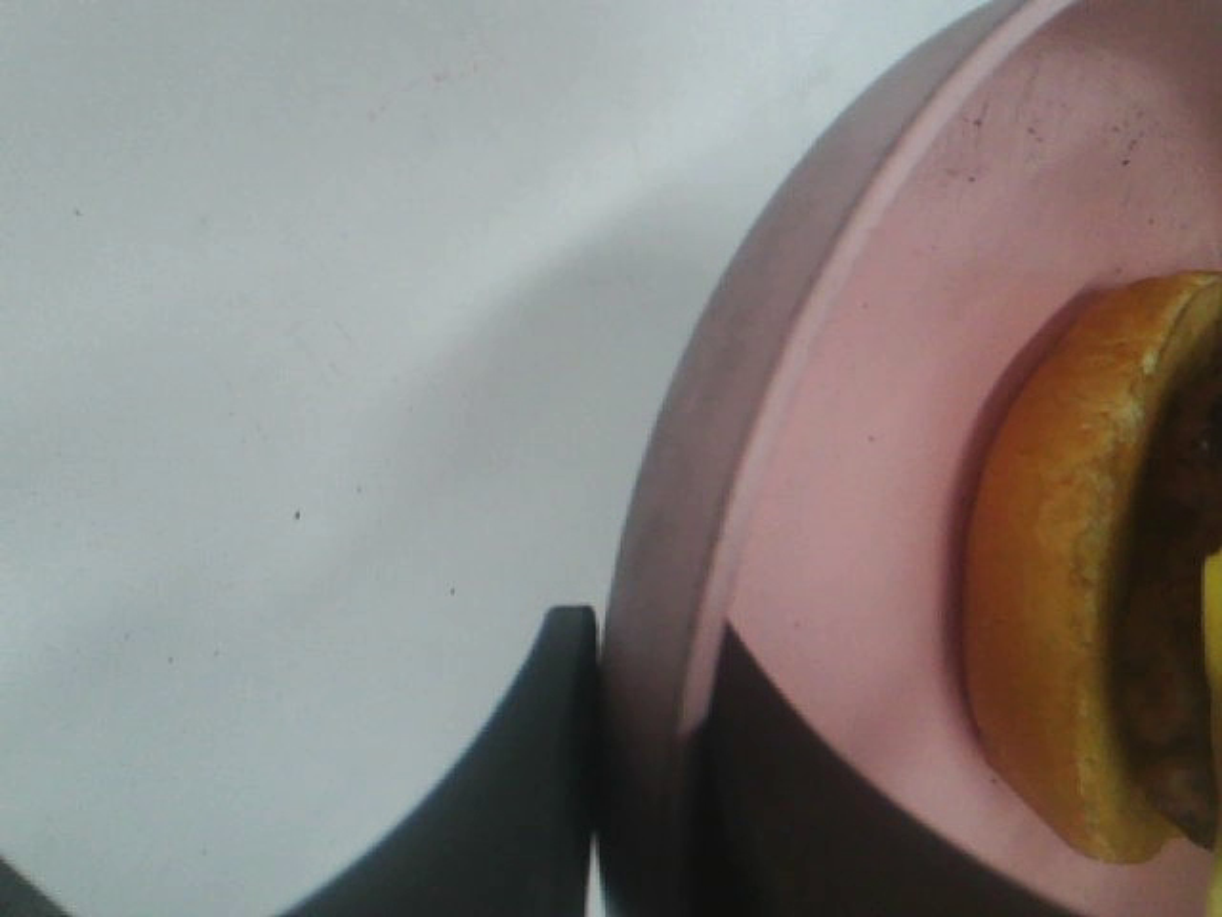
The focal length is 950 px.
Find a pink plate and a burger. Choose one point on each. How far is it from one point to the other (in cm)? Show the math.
Pink plate: pixel (860, 438), depth ≈ 14.2 cm
Burger: pixel (1070, 631), depth ≈ 14.6 cm
Offset across the image ≈ 4.4 cm
Depth offset = 14.6 - 14.2 = 0.4 cm
Distance = sqrt(offset across the image^2 + depth offset^2) = sqrt(4.4^2 + 0.4^2) = 4.4 cm
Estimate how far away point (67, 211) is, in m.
0.211
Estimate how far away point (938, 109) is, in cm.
9.6
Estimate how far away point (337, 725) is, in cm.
26.6
